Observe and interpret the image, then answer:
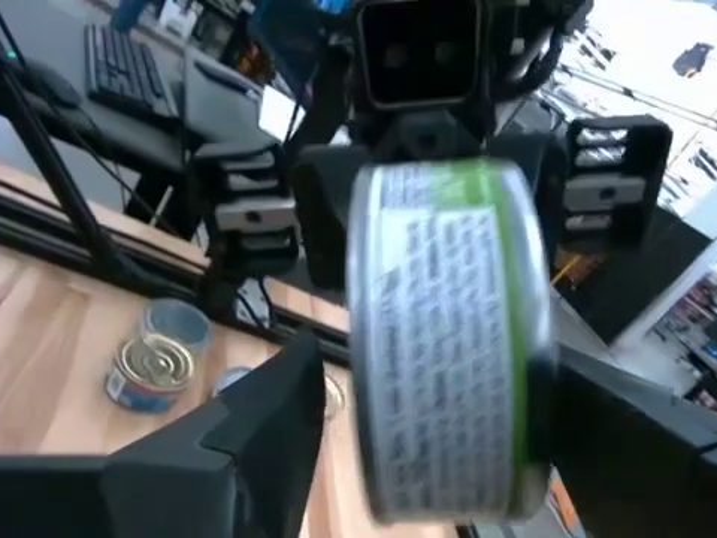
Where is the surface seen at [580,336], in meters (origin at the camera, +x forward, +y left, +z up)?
(5.503, -2.601, -0.795)

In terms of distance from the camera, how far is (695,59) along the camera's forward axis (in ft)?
13.74

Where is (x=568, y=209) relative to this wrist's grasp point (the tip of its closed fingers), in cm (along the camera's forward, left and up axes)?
(9.3, -7.2, 4.4)

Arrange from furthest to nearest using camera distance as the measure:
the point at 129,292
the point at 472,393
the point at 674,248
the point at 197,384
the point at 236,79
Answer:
the point at 674,248, the point at 236,79, the point at 129,292, the point at 197,384, the point at 472,393

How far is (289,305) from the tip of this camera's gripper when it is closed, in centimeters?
73.4

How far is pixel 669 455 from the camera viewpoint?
59 millimetres

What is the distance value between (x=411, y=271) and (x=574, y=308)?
685.5cm

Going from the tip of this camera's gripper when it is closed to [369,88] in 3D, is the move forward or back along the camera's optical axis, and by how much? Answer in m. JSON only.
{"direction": "forward", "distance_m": 0.087}

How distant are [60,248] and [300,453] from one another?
0.64m

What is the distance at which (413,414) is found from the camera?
0.08 metres

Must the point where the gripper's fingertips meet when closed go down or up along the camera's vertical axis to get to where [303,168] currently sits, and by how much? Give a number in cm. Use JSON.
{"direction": "up", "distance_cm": 5.5}

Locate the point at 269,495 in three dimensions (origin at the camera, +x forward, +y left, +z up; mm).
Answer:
(72, 13, -33)

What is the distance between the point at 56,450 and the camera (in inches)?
17.23

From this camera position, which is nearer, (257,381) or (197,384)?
(257,381)

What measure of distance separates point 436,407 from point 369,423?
12mm

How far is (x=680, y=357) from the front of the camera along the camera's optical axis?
5.80m

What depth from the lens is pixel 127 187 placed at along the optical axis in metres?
0.85

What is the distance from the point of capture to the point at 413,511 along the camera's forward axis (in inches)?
3.46

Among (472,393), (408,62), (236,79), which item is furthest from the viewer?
(236,79)

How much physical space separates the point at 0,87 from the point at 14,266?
0.643ft

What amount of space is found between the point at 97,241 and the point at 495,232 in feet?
2.06

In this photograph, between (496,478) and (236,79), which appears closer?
(496,478)

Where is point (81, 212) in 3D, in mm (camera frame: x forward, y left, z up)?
(587, 324, 66)

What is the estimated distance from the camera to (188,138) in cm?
88.5

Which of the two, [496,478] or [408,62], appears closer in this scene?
[496,478]

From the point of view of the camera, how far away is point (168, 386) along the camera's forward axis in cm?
51.1

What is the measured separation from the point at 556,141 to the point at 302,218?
0.10m
